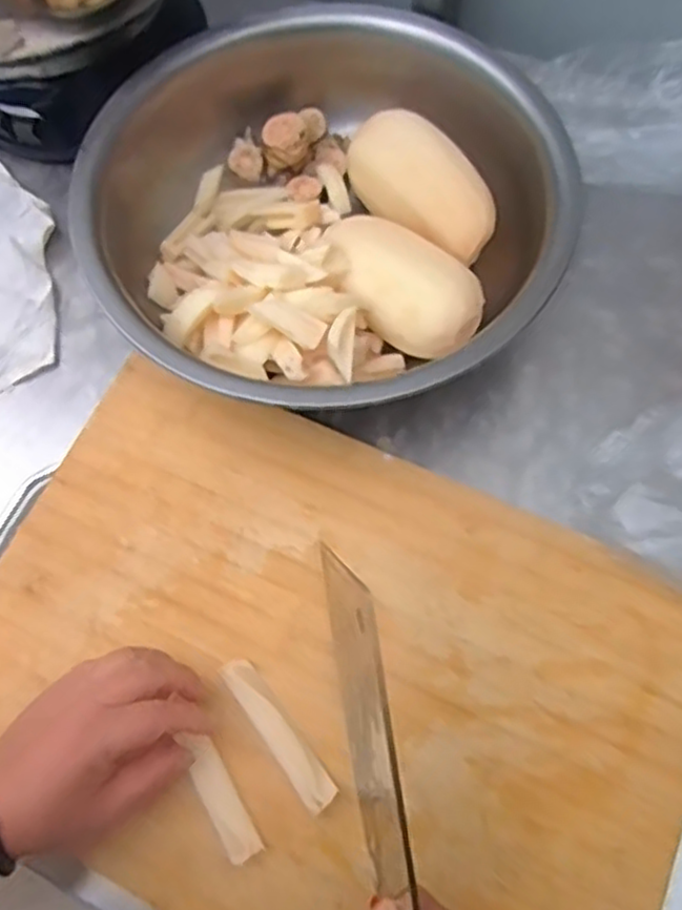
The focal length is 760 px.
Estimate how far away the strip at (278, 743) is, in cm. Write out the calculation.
Opposite edges: (232, 661), (327, 807)
Physical span ≈ 11.1 cm
Span in the image = √((327 − 232)² + (807 − 661)²) = 174 px
Distance = focal length × physical span / span in the image = 760 × 11.1 / 174 = 48.5 cm
